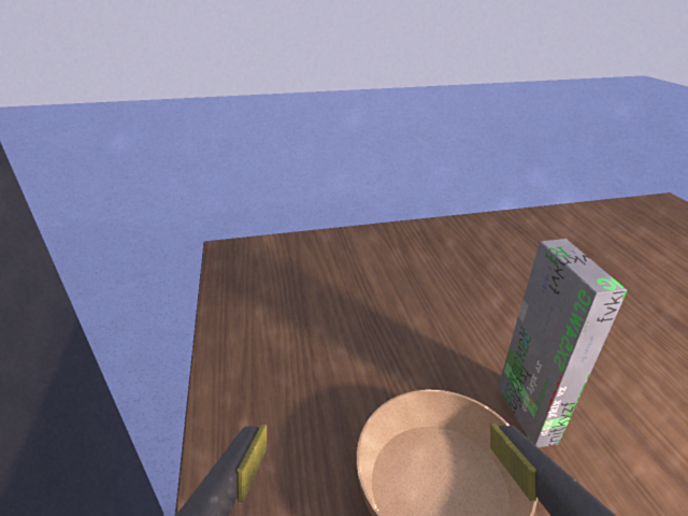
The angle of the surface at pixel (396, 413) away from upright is 15°.
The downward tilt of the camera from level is 33°.
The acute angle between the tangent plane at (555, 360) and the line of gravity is 0°.
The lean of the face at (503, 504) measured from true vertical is 89°.
